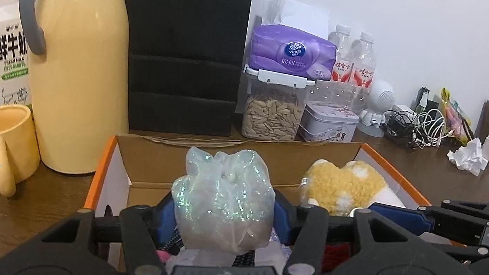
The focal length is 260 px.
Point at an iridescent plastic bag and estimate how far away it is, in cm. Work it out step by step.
Position in the image: (224, 197)
Opposite edges: (173, 198), (273, 204)
Span in pixels = √((273 − 173)² + (204 − 198)²) = 100 px
Physical span ≈ 4.9 cm
Depth = focal length × physical span ÷ span in pixels = 260 × 4.9 ÷ 100 = 12.7 cm
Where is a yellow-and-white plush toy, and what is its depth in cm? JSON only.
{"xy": [352, 186], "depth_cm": 22.8}
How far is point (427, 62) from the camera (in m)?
0.561
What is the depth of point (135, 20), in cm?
36.7
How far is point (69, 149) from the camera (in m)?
0.278
